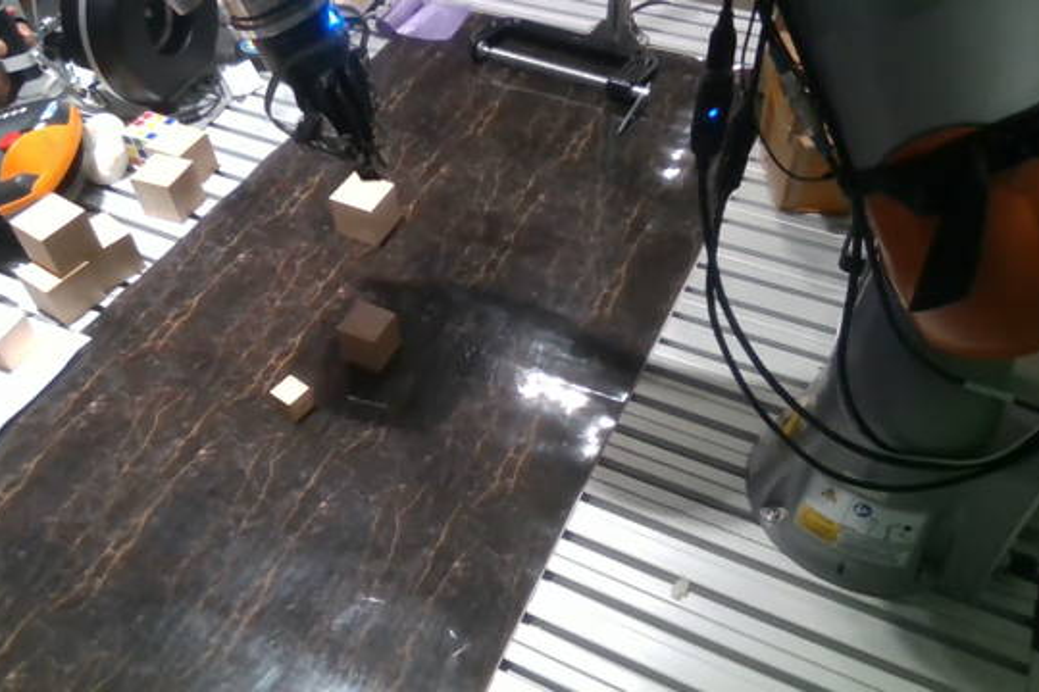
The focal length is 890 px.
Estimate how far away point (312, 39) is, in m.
0.711
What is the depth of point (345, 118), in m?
0.775
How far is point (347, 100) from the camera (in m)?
0.786
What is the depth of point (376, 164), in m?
0.845
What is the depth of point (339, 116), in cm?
77.6
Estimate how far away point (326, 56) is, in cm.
72.3
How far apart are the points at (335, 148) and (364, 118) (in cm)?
6.0
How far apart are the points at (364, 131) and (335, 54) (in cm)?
10.0
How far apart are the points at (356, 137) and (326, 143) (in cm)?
5.0
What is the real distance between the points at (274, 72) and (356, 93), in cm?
8.1
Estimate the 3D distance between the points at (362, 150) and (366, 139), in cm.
1.7
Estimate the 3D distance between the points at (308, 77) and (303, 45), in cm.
2.8
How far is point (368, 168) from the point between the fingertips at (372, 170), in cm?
2.0
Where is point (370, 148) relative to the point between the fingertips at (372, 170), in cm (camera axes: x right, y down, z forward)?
0.0, -1.7, -1.5
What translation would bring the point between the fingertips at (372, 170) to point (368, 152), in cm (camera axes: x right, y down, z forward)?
0.0, -1.1, -2.7
